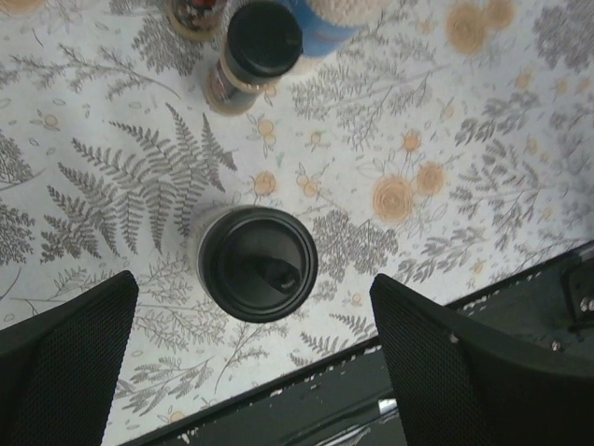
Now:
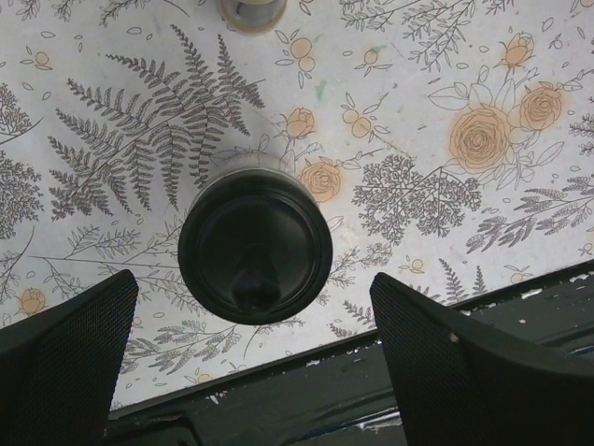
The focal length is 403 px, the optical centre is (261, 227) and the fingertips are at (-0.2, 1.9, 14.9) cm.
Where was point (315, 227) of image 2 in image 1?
[305, 244]
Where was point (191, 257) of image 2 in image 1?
[213, 266]
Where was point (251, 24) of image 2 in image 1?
[232, 107]
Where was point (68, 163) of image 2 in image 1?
[63, 210]
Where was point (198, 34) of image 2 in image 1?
[187, 111]
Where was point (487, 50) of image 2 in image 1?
[392, 138]
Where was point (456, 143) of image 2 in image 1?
[377, 202]
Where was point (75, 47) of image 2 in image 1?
[82, 113]
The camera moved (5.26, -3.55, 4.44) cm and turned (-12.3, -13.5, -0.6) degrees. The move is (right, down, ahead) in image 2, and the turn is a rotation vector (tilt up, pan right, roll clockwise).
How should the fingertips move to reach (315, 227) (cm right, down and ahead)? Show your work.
Match in image 1: (305, 244)
Lens distortion: small
With the camera's turn undone = (305, 244) rotated by (12.3, 13.5, 0.6) degrees = (408, 156)
Shift in x = 408 - 315 = 93 px
Pixels from centre = 408 - 261 = 147 px
Depth = (focal length * move right - pixels from centre * move ahead) / shift = (403 * 5.26 - 147 * 4.44) / 93 = (2119.78 - 652.68) / 93 = 1467.1 / 93 = 15.8 cm
Right of the camera = (x - centre x) * depth / focal length = (315 - 261) * 15.8 / 403 = 2.1 cm
Down from the camera = (y - centre y) * depth / focal length = (227 - 227) * 15.8 / 403 = 0.0 cm
Offset = (right, down, depth) - fingertips = (2.1, 0.0, 15.8) - (-0.2, 1.9, 14.9) = (2.3, -1.9, 0.9) cm
Would closing now pinch that exact spot? no
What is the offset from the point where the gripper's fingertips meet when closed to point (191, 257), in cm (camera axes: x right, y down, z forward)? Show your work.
Match in image 1: (213, 266)
Lens distortion: small
With the camera's turn undone = (213, 266) rotated by (12.3, 13.5, 0.6) degrees = (309, 179)
Shift in x = 309 - 191 = 118 px
Pixels from centre = 309 - 261 = 48 px
Depth = (focal length * move right - pixels from centre * move ahead) / shift = (403 * 5.26 - 48 * 4.44) / 118 = (2119.78 - 213.12) / 118 = 1906.66 / 118 = 16.2 cm
Right of the camera = (x - centre x) * depth / focal length = (191 - 261) * 16.2 / 403 = -2.8 cm
Down from the camera = (y - centre y) * depth / focal length = (257 - 227) * 16.2 / 403 = 1.2 cm
Offset = (right, down, depth) - fingertips = (-2.8, 1.2, 16.2) - (-0.2, 1.9, 14.9) = (-2.6, -0.7, 1.3) cm
Would closing now pinch that exact spot? maybe
